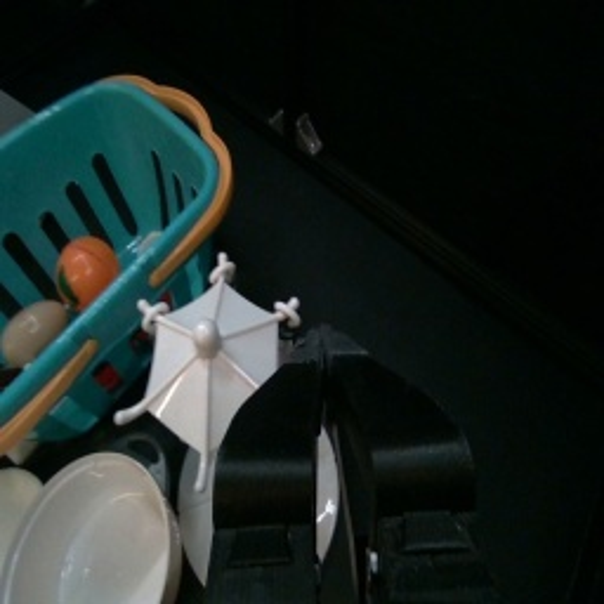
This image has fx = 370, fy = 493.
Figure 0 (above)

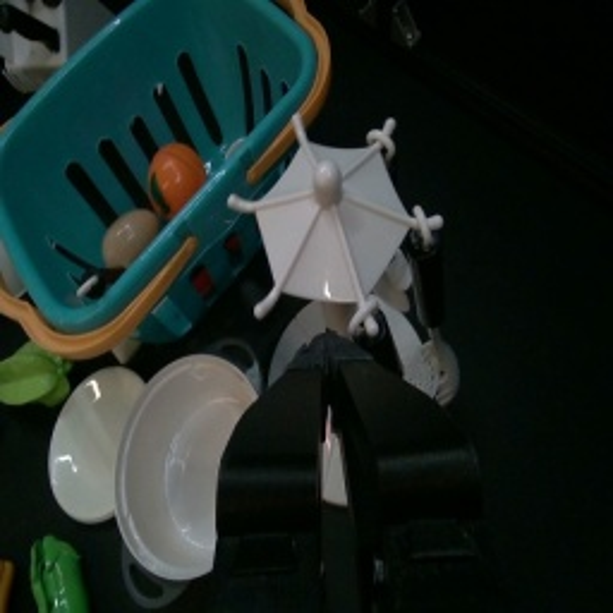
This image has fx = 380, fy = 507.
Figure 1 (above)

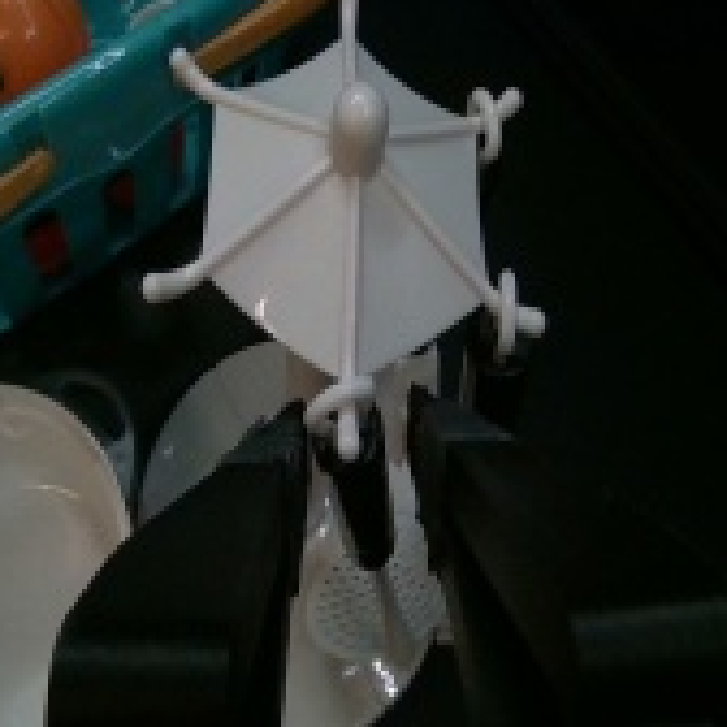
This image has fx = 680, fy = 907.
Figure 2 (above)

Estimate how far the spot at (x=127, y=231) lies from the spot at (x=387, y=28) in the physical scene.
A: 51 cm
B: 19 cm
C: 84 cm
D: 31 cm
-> B
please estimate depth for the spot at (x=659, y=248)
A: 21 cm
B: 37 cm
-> B
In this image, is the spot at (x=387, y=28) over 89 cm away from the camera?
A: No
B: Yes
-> A
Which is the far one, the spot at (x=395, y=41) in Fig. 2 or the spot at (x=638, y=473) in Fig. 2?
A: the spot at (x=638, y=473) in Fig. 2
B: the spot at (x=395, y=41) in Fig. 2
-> B
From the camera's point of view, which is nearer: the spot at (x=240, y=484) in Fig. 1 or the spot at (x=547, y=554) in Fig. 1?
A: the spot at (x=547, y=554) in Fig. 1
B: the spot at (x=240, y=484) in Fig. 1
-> B
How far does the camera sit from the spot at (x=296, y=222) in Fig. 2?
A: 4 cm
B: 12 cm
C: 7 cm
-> B
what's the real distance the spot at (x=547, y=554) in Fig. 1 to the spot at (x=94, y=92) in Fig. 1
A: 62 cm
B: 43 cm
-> B
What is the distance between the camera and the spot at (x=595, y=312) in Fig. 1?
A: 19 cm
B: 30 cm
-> B
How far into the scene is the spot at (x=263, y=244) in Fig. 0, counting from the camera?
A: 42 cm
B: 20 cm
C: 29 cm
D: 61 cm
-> A
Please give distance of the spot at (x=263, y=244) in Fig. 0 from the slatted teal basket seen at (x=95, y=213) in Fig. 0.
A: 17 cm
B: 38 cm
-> A
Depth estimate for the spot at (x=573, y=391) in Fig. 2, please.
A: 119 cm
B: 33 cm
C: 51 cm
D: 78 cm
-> B
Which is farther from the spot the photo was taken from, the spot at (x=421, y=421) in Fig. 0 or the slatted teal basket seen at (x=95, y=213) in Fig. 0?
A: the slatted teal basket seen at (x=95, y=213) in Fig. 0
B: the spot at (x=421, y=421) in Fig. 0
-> A
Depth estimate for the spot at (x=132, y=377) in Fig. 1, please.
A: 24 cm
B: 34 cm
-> B
